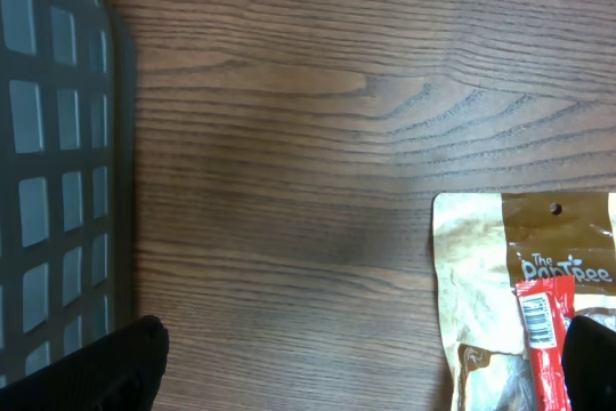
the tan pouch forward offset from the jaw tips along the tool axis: 13 centimeters.
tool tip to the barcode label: 17 centimeters.
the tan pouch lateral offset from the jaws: 16 centimeters right.
